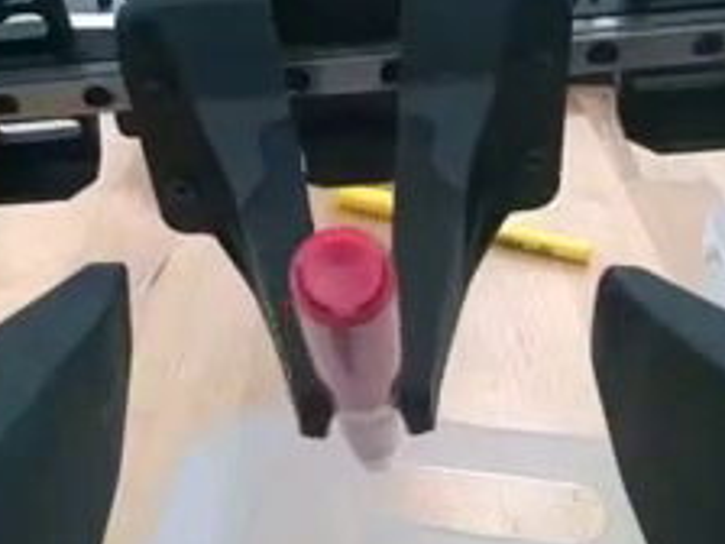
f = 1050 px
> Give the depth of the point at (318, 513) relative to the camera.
That's 37 centimeters.
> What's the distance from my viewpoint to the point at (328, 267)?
It's 14 centimeters away.
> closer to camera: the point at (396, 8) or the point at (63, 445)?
The point at (63, 445) is closer to the camera.
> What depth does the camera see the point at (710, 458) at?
About 9 centimeters.
